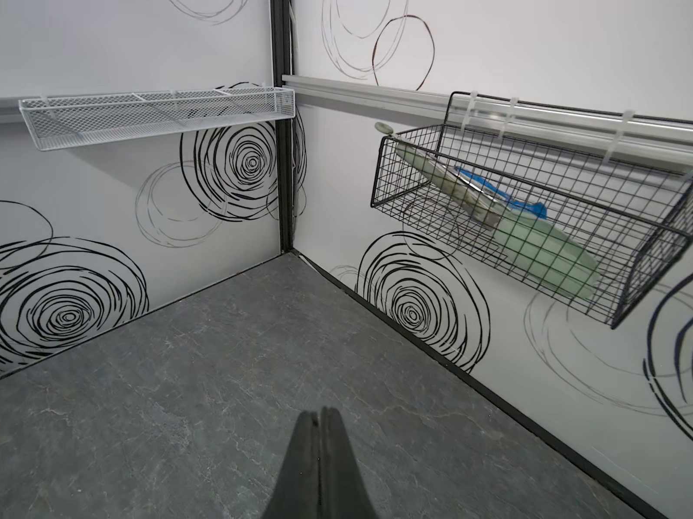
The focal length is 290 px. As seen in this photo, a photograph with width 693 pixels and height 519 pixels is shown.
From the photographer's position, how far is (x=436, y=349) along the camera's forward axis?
64.8 centimetres

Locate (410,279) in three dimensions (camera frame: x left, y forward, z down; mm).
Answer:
(-135, 650, 41)

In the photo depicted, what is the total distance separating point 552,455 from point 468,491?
157mm

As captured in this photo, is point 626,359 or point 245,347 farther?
point 245,347

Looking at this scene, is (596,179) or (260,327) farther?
(260,327)

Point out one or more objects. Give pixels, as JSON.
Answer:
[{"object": "black wire basket", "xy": [541, 215]}, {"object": "white mesh shelf", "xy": [153, 113]}]

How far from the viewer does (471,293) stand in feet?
1.85

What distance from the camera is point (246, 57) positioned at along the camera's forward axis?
0.61 metres

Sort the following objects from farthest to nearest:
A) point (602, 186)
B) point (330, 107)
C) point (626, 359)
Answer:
point (330, 107) > point (626, 359) > point (602, 186)

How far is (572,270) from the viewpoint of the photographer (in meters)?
0.28

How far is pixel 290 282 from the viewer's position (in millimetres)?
737

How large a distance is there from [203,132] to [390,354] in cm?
59.2

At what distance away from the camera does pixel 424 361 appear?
59.0 centimetres

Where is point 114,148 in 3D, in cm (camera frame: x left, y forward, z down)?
(43.5, 49.9, -19.4)

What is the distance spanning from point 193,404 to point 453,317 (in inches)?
19.67

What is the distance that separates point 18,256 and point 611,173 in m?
0.88

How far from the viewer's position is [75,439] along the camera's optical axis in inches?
15.52

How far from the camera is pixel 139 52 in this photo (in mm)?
472
